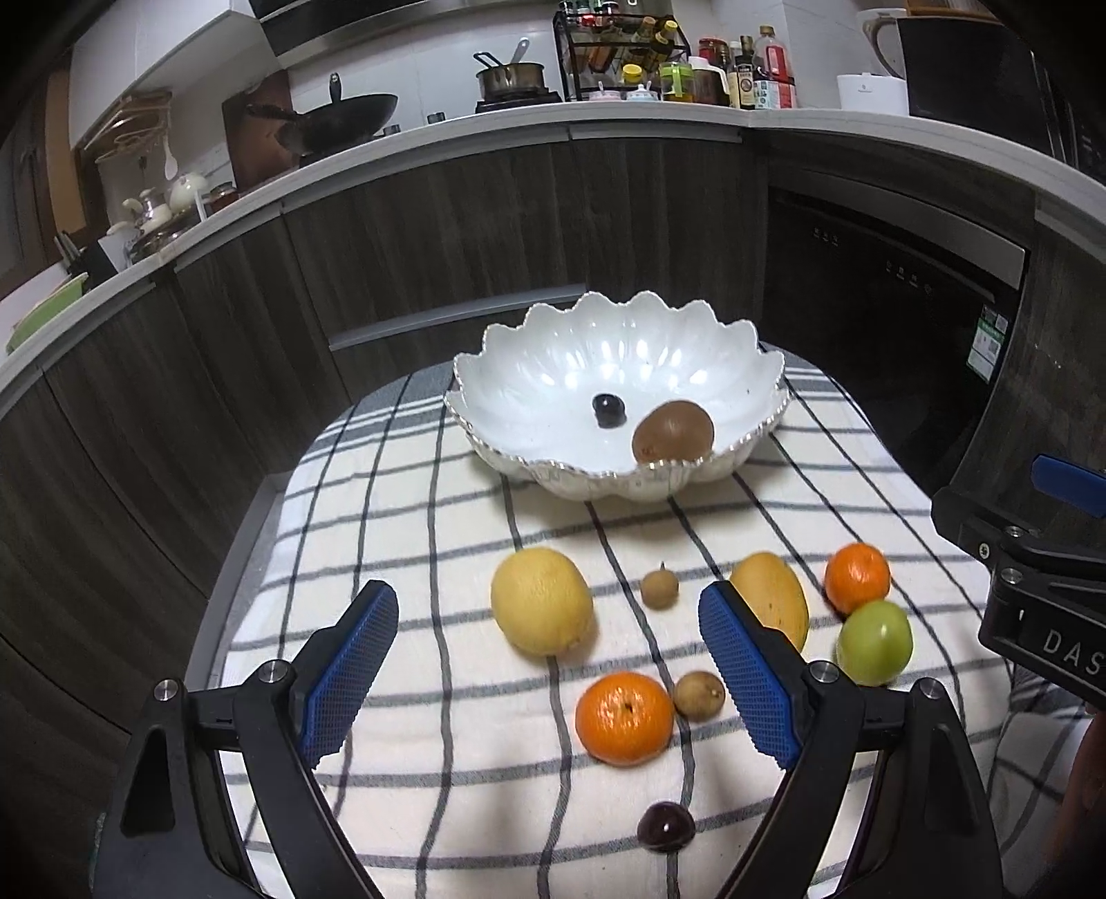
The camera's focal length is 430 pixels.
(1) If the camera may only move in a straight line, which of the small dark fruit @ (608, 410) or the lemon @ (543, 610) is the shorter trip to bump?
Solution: The lemon.
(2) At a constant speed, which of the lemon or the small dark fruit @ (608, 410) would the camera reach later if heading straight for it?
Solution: The small dark fruit.
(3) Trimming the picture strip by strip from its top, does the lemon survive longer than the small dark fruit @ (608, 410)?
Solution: Yes.
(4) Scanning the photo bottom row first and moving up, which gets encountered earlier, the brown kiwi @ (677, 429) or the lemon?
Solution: The lemon.
